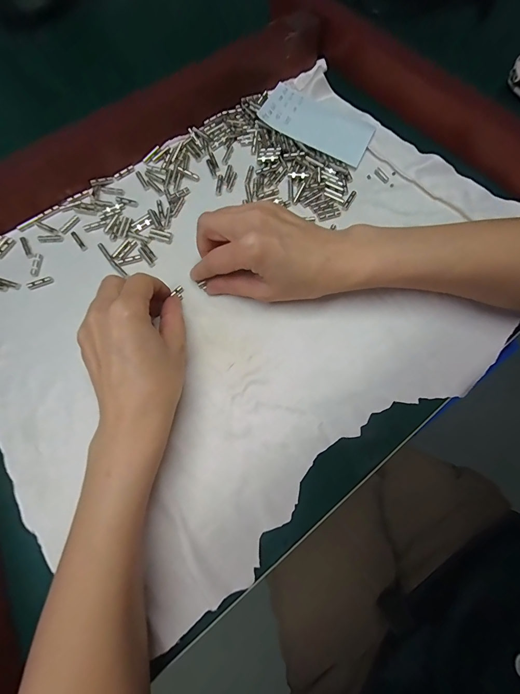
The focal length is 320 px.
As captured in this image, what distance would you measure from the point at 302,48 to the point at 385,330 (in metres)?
0.29

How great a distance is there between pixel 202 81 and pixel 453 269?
29.0cm

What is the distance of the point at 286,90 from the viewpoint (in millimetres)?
313

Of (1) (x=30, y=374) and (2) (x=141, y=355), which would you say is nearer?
(2) (x=141, y=355)

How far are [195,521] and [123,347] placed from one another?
130mm

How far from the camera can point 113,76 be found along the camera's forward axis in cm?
46.6

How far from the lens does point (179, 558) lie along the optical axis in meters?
0.21

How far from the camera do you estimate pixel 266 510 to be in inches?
8.81

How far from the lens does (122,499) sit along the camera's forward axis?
0.17 m

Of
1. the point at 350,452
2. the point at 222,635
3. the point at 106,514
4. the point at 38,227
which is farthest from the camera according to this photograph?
the point at 222,635

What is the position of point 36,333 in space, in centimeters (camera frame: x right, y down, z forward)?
(-18.5, -1.1, 26.5)

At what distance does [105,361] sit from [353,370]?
17.7 cm

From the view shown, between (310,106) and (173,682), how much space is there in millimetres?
731

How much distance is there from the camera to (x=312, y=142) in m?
0.30

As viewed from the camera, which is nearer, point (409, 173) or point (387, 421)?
point (387, 421)

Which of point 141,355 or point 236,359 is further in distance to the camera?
point 236,359

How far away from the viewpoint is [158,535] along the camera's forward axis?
0.717 feet

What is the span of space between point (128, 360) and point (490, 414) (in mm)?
667

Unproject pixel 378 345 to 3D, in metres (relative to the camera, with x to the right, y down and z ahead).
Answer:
(0.094, -0.001, 0.255)

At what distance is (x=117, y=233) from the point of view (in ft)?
0.93

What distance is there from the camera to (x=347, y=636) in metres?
0.29

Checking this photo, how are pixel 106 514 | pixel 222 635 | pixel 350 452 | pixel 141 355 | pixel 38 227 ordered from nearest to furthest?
1. pixel 106 514
2. pixel 141 355
3. pixel 350 452
4. pixel 38 227
5. pixel 222 635

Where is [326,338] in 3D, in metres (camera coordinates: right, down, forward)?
(0.053, -0.007, 0.255)
